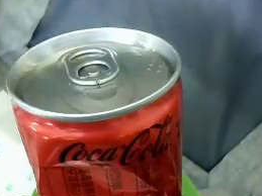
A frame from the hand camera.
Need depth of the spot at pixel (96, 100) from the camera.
9.8 centimeters
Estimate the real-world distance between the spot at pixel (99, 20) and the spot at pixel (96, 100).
20.8 centimeters
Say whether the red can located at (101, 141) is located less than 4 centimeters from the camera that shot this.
no
